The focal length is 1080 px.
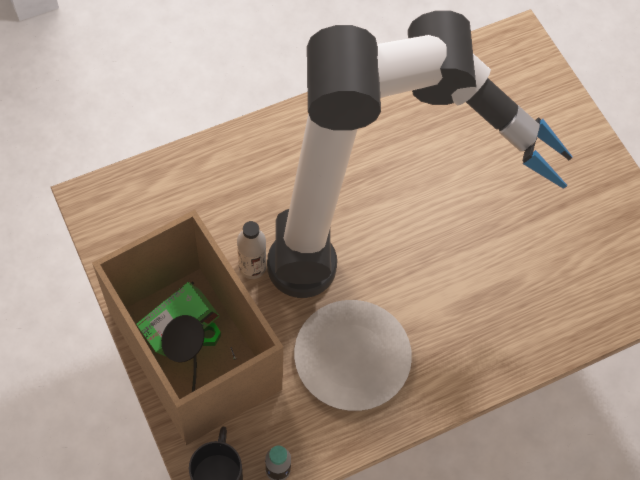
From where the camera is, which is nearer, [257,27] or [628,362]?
[628,362]

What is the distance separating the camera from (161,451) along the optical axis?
1.924 metres

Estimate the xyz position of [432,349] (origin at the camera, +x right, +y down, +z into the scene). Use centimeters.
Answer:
(21.1, 20.6, 203.2)

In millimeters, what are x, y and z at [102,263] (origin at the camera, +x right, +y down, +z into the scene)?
(-371, 40, 1843)

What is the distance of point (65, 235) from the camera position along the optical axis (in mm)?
2841

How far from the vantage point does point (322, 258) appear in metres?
1.960

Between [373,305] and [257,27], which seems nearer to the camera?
[373,305]

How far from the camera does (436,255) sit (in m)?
2.119

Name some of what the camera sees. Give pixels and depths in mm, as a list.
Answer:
- bottle [278,463]: 1825 mm

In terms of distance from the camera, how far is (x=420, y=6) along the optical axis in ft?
10.583

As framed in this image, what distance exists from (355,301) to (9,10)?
167.0cm

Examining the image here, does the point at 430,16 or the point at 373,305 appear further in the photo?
the point at 373,305

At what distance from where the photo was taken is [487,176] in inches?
86.77

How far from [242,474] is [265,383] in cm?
16.1

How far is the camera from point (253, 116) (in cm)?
224.5

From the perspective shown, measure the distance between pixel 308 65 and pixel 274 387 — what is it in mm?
663

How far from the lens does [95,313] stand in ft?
9.013

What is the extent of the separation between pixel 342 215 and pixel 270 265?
0.636 ft
